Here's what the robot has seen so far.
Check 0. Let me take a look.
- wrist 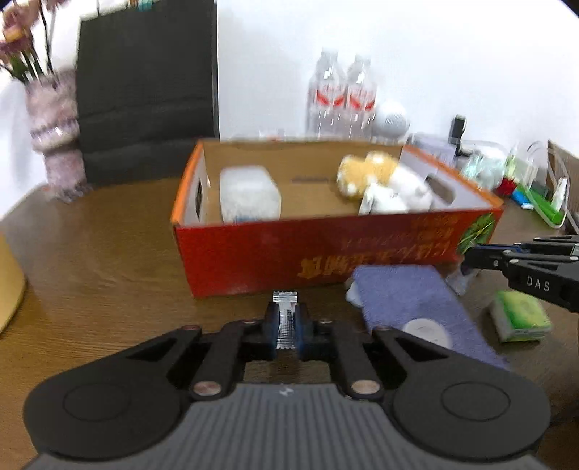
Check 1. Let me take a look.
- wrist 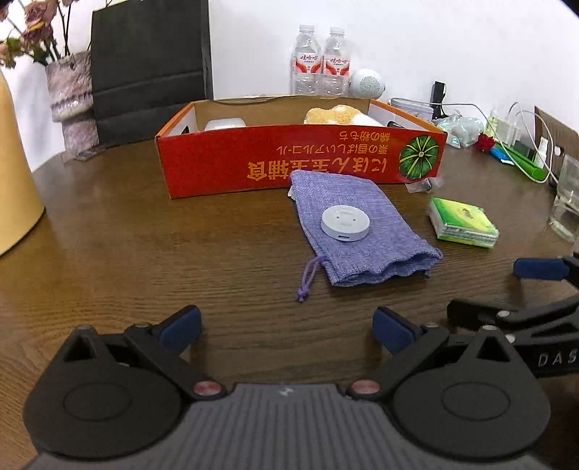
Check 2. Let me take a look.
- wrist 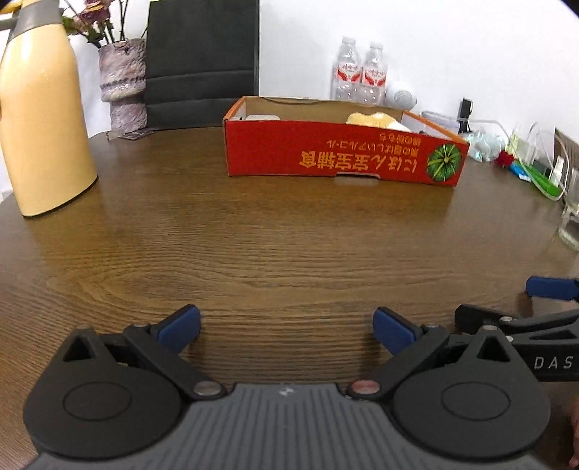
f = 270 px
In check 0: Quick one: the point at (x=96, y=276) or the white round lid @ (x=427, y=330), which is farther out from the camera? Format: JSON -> {"estimate": "point at (x=96, y=276)"}
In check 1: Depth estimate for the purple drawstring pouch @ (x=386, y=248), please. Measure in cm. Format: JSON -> {"estimate_cm": 19.1}
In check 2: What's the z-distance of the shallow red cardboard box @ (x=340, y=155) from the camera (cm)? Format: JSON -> {"estimate_cm": 30.0}
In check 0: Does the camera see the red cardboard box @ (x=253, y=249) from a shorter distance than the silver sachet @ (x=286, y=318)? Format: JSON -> {"estimate": false}
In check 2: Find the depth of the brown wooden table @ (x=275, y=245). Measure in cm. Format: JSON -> {"estimate_cm": 21.3}
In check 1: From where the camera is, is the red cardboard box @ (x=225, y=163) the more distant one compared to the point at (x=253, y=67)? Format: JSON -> {"estimate": false}
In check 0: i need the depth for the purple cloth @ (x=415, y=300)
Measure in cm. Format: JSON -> {"estimate_cm": 19.5}
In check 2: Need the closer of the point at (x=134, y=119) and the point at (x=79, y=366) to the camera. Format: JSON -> {"estimate": "point at (x=79, y=366)"}
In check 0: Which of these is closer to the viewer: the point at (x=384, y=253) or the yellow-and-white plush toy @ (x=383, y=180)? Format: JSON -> {"estimate": "point at (x=384, y=253)"}
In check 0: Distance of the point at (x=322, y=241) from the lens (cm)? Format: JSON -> {"estimate_cm": 19.2}
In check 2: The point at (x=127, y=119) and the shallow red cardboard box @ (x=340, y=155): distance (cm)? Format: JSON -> {"estimate_cm": 52.0}
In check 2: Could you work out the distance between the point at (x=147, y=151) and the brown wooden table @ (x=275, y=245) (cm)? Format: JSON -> {"estimate_cm": 34.0}
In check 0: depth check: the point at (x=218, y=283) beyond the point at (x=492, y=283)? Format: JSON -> {"estimate": false}
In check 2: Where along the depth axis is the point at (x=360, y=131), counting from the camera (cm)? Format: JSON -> {"estimate_cm": 28.1}
